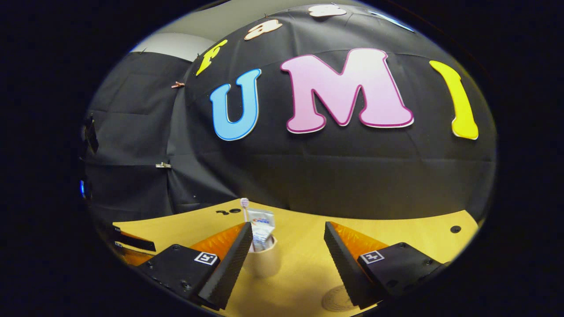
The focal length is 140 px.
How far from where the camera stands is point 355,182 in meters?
0.364

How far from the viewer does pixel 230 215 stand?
1.537ft

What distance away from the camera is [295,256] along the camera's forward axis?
0.809 feet

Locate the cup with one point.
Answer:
[263, 259]

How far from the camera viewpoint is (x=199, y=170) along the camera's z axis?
750mm

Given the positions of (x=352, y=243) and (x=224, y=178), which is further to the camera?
(x=224, y=178)

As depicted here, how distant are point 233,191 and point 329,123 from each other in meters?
0.575

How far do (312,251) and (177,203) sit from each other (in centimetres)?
101.1

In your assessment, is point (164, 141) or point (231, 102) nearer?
point (231, 102)

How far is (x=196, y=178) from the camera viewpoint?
0.758 meters

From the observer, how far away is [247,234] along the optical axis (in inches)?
4.85

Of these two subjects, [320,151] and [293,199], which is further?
[293,199]

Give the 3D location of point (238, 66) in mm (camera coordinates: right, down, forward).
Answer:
(-205, -498, 480)

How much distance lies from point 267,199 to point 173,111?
3.477 ft

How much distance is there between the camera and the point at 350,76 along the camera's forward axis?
293 millimetres

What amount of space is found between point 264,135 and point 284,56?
355mm

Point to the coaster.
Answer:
(337, 299)

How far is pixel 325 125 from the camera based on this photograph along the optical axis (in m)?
0.374

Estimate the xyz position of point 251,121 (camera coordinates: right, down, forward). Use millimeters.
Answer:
(-118, -173, 498)
